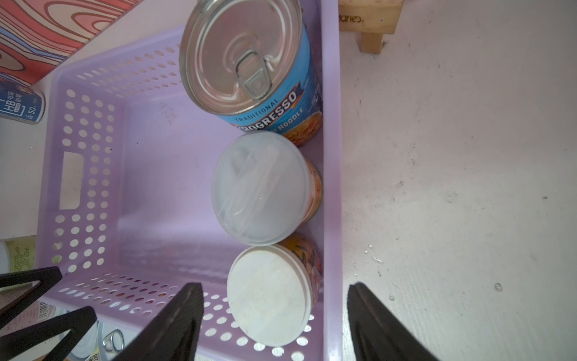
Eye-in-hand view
vertical error from the tool axis to the peach can at [259, 187], wrist view = 1.9 cm up.
the tall blue soup can at [249, 62] left-right offset relative to the gripper = 1.9 cm to the left.
the peach can at [259, 187] sideways correction = 1.5 cm to the left.
wrist-cam vertical offset from the gripper axis to the tall blue soup can at [249, 62] = 9.2 cm up.
Euclidean distance to the shorter orange can at [268, 293] from fingertips = 5.9 cm.
the peach can at [259, 187] camera distance = 14.3 cm.
